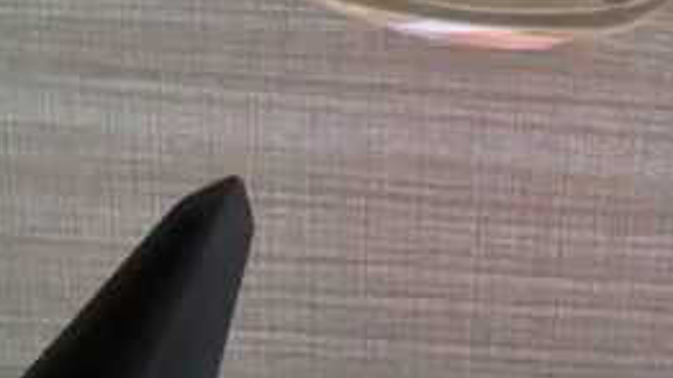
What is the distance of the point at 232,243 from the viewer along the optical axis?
0.406ft

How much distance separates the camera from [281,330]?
244 millimetres

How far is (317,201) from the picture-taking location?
23.7cm

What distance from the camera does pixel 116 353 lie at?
96 mm

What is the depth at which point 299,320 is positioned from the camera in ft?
0.796

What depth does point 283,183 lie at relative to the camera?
237 millimetres
